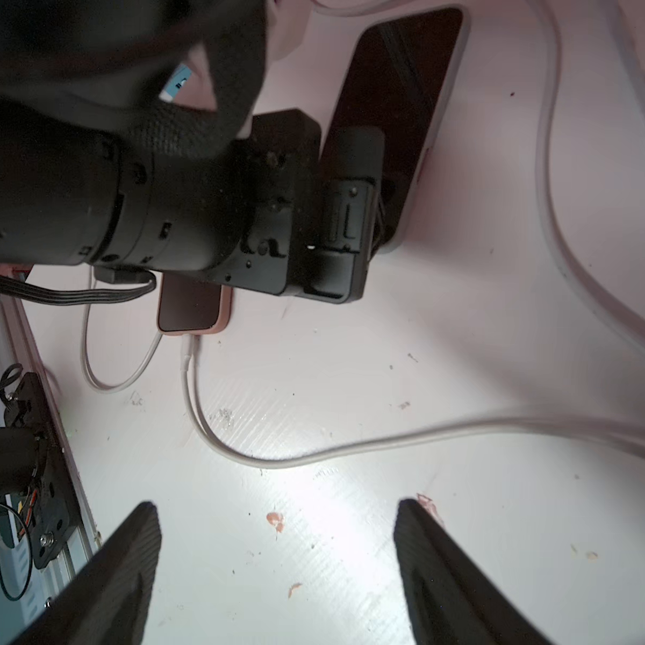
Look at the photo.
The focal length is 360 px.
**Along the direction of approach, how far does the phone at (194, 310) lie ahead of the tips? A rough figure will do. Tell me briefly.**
The approach-axis offset between the TCP and the phone at (194, 310) is 8 inches.

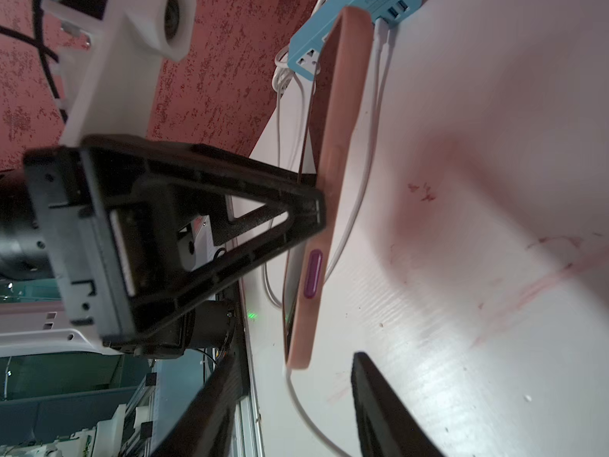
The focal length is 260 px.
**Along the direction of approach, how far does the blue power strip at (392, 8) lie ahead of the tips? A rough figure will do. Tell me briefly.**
The approach-axis offset between the TCP and the blue power strip at (392, 8) is 9 inches.

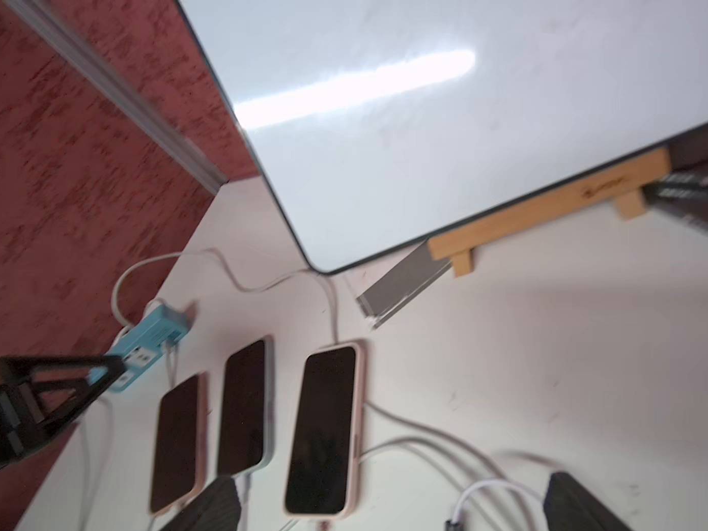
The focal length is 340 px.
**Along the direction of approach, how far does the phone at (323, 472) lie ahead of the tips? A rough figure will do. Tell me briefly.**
The approach-axis offset between the TCP and the phone at (323, 472) is 6 inches.

